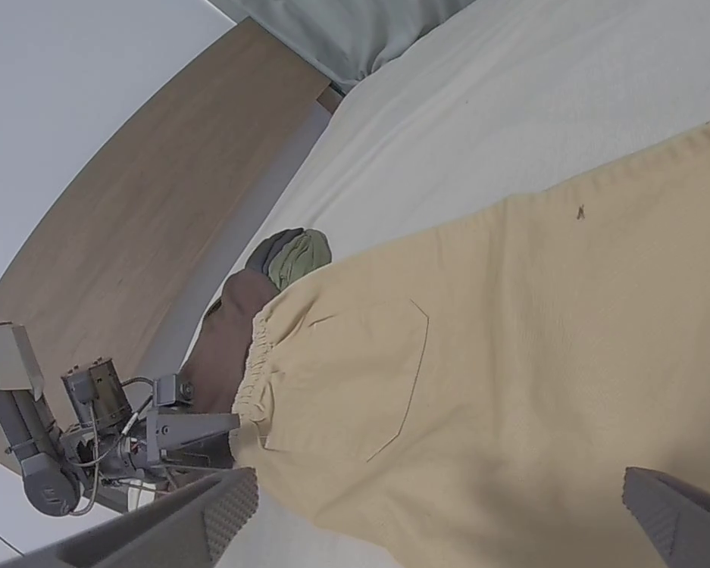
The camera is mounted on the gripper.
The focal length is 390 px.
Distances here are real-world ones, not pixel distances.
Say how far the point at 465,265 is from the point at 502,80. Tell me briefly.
Looks like 12.9 inches.
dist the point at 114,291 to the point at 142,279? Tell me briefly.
About 3.0 inches, straight-line.
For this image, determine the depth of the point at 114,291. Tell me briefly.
Around 36.2 inches.
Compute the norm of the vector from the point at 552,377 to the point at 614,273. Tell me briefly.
Straight line: 2.6 inches.
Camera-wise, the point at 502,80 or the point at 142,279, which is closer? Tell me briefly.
That would be the point at 502,80.
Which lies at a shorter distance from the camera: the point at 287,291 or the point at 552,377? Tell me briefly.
The point at 552,377 is closest.
